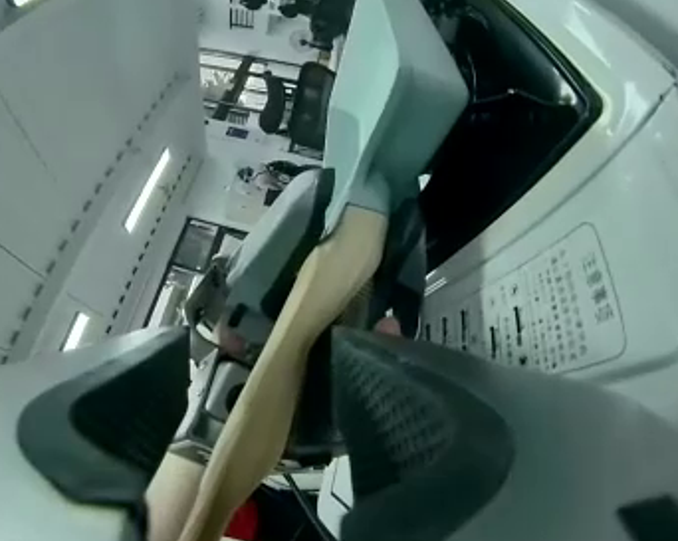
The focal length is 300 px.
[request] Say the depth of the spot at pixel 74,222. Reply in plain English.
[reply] The range from the camera to the spot at pixel 74,222 is 6.8 ft.
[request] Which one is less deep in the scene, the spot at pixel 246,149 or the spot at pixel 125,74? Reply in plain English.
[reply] Of the spot at pixel 246,149 and the spot at pixel 125,74, the shallower in depth is the spot at pixel 125,74.
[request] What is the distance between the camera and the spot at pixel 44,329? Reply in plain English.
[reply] The spot at pixel 44,329 is at a depth of 6.0 ft.
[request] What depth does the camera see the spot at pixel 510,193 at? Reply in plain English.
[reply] The range from the camera to the spot at pixel 510,193 is 0.4 ft.
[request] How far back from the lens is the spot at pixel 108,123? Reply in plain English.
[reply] From the viewpoint of this photo, the spot at pixel 108,123 is 6.7 ft away.
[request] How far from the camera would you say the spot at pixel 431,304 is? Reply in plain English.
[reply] The camera is separated from the spot at pixel 431,304 by 0.5 ft.
